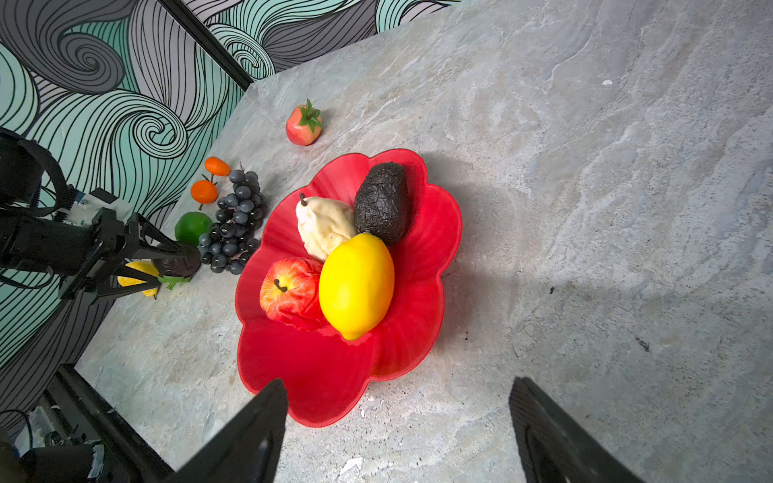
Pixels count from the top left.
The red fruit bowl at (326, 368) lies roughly 18 cm from the fingertips.
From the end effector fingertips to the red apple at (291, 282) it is 19 cm.
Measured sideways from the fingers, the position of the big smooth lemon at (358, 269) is 3 cm left.
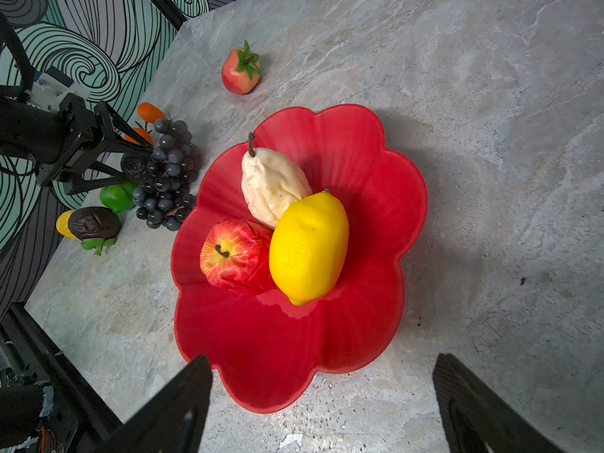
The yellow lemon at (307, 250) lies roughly 11 cm from the fingertips.
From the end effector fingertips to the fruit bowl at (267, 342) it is 14 cm.
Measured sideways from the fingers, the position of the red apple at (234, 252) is 7 cm left.
